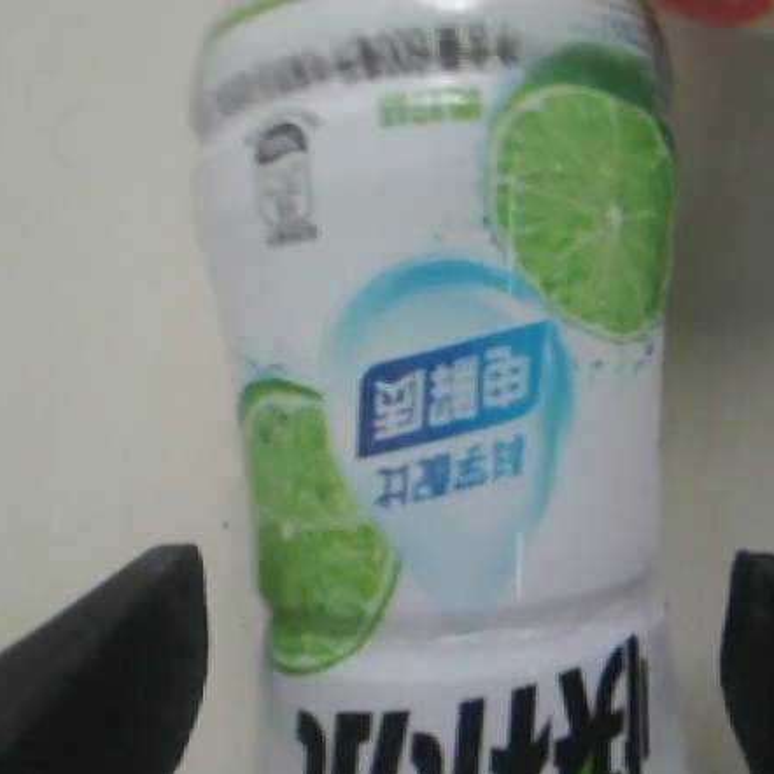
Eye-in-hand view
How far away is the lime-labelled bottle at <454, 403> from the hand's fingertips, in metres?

0.036

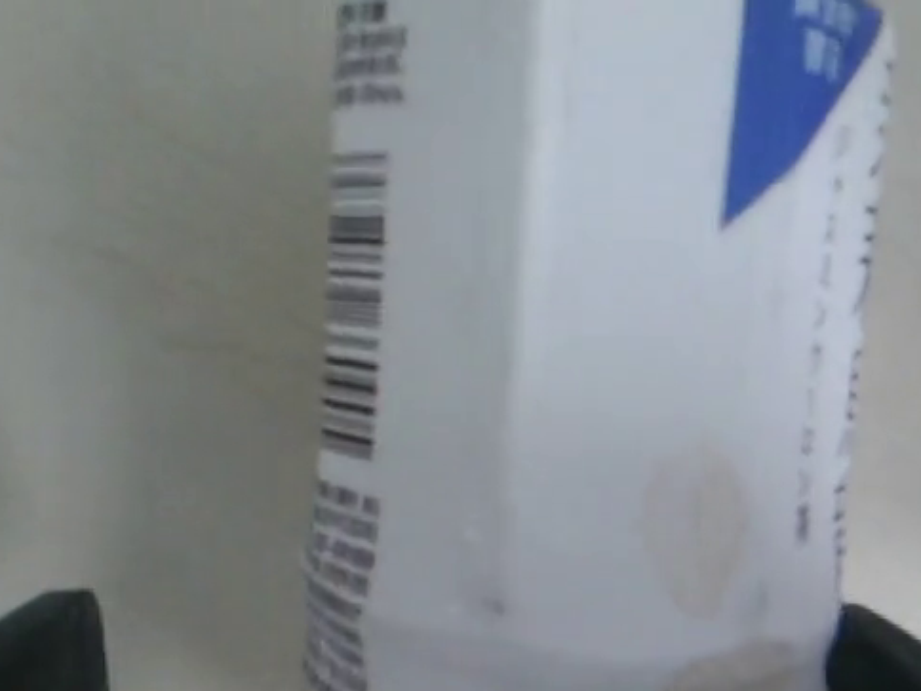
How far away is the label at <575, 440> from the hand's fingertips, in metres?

0.047

